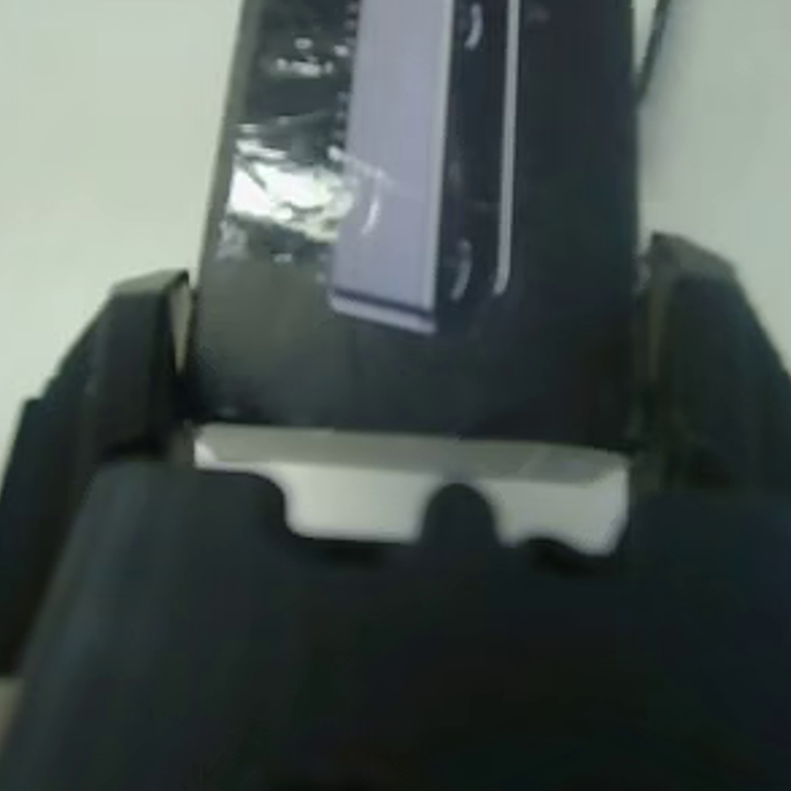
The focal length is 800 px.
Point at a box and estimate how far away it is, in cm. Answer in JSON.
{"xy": [417, 271], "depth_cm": 9.8}
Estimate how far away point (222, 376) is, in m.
0.096
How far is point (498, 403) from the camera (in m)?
0.094
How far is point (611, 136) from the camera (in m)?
0.105
